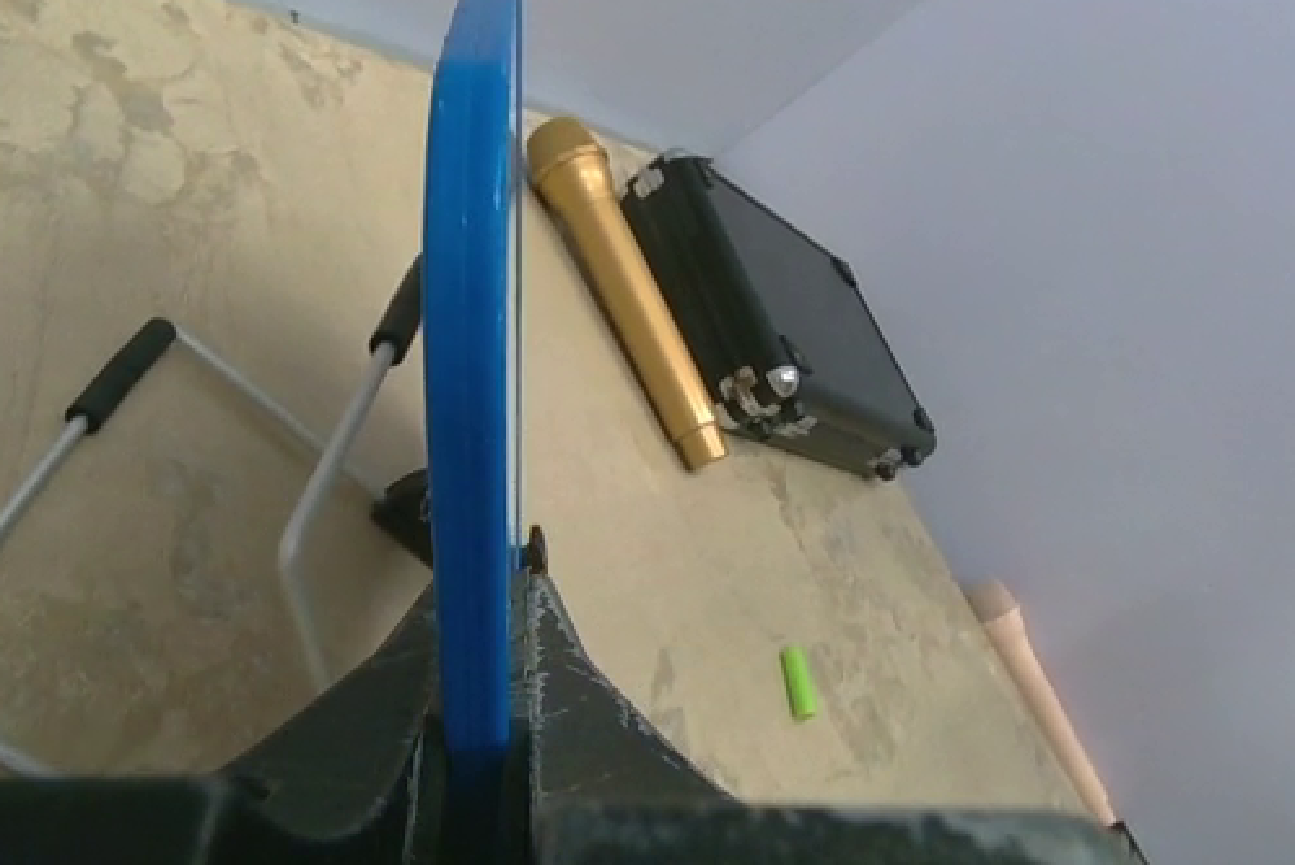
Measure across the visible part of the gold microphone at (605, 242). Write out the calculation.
Physical size ≈ 23.0 cm
Opposite edges: (546, 123), (714, 460)
Size in the image = √((714 − 546)² + (460 − 123)²) = 377 px
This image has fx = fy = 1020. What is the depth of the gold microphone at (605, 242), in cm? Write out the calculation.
Distance from the camera = focal length × physical size / size in the image = 1020 × 23.0 / 377 = 62.2 cm
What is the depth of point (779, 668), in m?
0.56
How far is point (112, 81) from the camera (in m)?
0.39
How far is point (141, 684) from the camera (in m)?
0.27
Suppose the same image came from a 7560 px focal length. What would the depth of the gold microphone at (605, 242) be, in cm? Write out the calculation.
Distance from the camera = focal length × physical size / size in the image = 7560 × 23.0 / 377 = 461.2 cm
